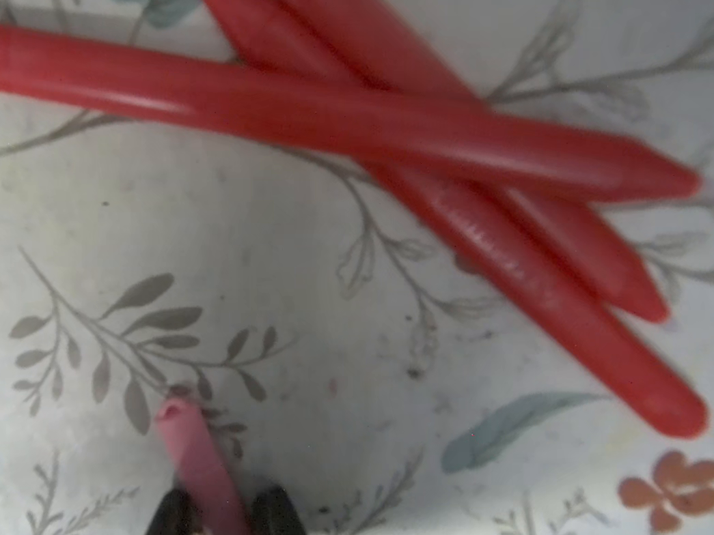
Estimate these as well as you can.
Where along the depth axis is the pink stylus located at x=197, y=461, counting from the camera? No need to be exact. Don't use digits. nine centimetres
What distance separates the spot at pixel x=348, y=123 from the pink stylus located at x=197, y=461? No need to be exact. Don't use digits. six centimetres
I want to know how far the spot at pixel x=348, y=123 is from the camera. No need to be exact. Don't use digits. seven centimetres
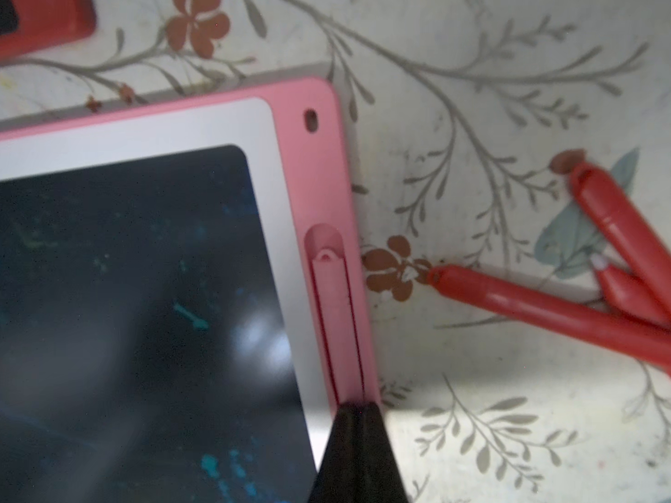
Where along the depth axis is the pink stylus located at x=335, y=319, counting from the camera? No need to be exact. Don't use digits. nine centimetres
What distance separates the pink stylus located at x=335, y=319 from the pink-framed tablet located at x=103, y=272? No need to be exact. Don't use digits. seven centimetres
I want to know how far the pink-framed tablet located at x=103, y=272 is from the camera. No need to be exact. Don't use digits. nine centimetres
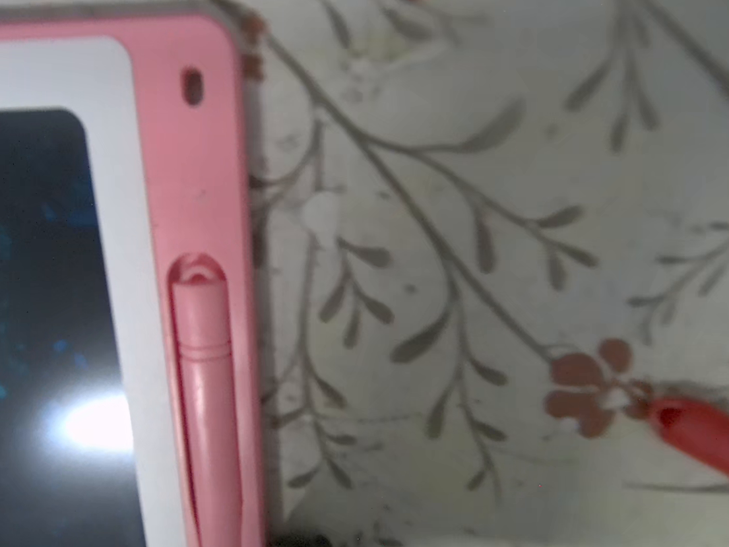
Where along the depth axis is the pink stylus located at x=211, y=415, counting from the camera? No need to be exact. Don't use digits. eight centimetres
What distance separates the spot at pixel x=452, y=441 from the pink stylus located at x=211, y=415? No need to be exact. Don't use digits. five centimetres
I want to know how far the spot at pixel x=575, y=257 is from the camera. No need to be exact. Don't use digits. eight centimetres
